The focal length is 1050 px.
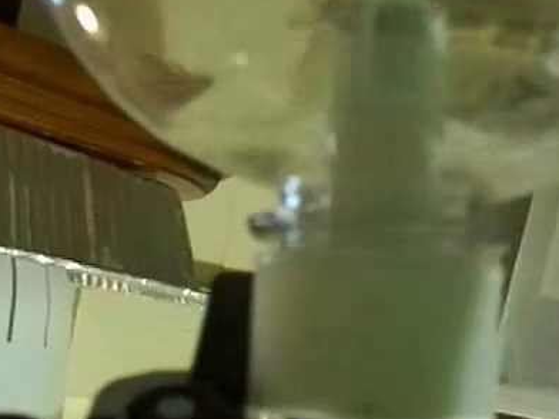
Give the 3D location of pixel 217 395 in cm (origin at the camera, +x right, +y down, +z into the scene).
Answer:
(-0.7, 2.1, 12.1)

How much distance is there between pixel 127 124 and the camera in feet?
1.659

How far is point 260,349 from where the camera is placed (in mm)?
138

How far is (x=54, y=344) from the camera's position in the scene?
21.14 inches

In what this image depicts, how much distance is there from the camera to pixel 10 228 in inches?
17.64

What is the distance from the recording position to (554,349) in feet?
2.837

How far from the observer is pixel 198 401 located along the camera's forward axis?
0.119 metres

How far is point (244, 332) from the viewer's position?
5.44 inches

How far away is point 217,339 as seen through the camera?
0.443ft

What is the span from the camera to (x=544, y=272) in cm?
88.6

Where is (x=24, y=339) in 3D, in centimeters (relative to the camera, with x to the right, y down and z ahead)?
(-12.3, 6.3, 51.0)
